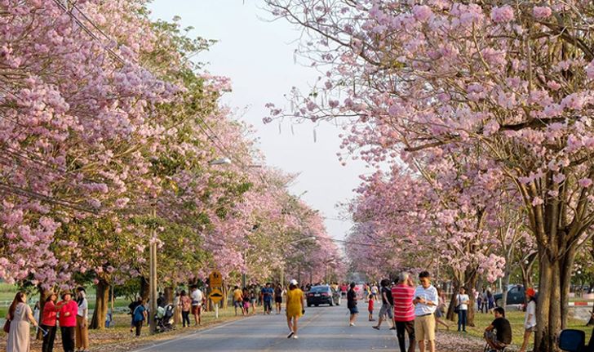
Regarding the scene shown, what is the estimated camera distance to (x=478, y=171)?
912 inches

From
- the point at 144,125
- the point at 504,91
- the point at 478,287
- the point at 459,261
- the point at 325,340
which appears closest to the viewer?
the point at 504,91

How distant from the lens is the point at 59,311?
21656 mm

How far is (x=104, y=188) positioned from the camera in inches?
781

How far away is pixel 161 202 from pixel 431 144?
1888 cm

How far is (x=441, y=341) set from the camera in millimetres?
26297

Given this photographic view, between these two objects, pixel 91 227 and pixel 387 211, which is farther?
pixel 387 211

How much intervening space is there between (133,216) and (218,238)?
18.1 metres

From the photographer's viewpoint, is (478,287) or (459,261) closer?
(459,261)

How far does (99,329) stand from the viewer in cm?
4062

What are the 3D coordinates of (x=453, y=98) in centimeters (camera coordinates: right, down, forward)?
(282, -140, 1667)

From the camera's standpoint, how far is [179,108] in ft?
84.2

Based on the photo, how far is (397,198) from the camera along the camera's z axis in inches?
1467

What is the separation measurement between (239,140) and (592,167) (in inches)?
1308

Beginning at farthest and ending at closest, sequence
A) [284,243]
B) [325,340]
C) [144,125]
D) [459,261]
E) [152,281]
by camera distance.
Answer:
[284,243] > [459,261] > [152,281] > [325,340] > [144,125]

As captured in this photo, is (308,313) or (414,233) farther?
(308,313)

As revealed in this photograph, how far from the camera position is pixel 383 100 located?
16.7 metres

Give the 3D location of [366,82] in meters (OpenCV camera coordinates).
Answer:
(1.25, -1.69, 16.61)

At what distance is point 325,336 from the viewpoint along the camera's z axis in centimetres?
2691

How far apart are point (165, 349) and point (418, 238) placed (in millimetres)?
20662

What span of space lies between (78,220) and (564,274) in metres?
13.1

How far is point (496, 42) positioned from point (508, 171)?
4.56 meters

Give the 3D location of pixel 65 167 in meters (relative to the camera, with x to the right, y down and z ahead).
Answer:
(-5.07, -0.20, 20.27)
